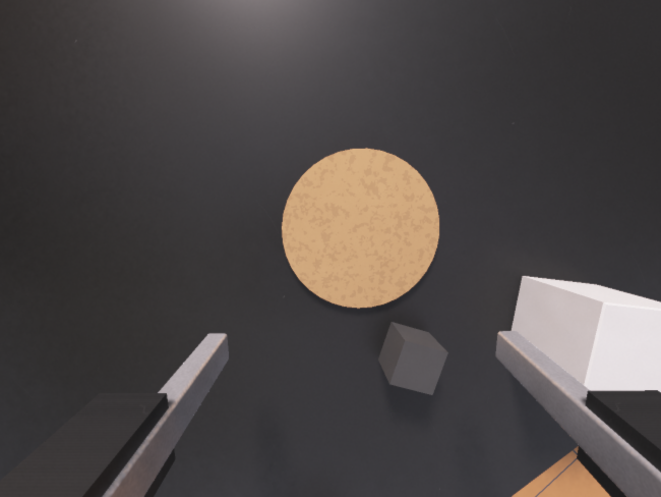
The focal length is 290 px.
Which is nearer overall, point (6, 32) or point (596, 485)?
point (6, 32)

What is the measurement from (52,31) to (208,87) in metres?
0.077

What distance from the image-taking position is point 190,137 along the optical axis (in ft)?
0.496

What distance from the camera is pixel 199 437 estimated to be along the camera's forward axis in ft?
0.579

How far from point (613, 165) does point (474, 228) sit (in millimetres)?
94

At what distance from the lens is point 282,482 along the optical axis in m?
0.185

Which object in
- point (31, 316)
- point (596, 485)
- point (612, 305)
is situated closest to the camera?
point (612, 305)

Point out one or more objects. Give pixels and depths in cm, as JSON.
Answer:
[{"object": "block", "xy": [412, 359], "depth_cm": 15.3}, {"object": "coaster", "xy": [360, 227], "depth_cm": 16.1}]

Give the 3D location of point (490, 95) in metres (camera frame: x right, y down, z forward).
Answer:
(0.091, -0.087, 0.160)

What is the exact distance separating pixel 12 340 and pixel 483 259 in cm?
26.8

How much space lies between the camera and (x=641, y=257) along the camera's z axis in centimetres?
18.2

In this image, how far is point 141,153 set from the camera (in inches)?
5.93

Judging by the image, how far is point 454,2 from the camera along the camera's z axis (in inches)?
5.95

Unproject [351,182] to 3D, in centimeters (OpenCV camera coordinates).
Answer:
(1.2, -3.7, 15.7)

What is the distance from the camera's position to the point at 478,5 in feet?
0.500

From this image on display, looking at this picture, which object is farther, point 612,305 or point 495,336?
point 495,336

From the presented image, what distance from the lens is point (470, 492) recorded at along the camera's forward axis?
7.78 inches

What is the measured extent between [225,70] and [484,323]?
0.207 m
